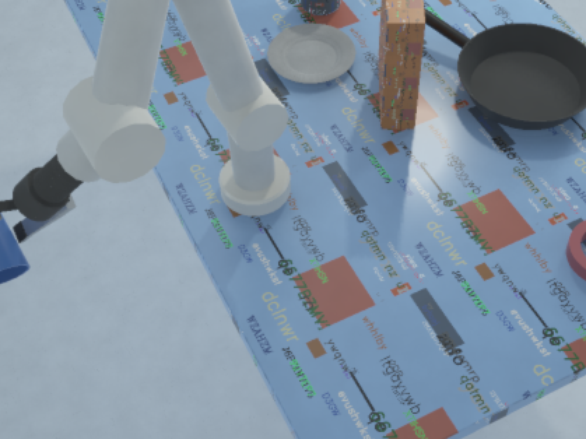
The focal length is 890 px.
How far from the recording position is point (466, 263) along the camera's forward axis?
1304 mm

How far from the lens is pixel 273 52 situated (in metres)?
1.580

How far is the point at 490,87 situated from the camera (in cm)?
152.0

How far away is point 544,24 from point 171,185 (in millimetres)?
746

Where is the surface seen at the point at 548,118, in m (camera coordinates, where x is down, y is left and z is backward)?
(-0.168, -0.425, -1.471)

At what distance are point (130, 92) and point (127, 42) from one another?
53mm

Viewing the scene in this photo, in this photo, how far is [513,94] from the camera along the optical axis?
4.946ft

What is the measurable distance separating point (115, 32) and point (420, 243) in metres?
0.583

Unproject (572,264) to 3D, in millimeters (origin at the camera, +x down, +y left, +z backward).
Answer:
(66, -406, -1285)

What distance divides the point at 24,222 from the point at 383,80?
57.7 centimetres

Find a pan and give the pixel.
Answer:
(525,73)

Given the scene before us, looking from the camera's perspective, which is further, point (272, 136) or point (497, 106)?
point (497, 106)

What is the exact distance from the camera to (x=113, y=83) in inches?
37.73

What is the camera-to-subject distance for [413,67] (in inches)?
53.68

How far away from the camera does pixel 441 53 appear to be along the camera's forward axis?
158.2 cm

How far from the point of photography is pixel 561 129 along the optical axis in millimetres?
1460
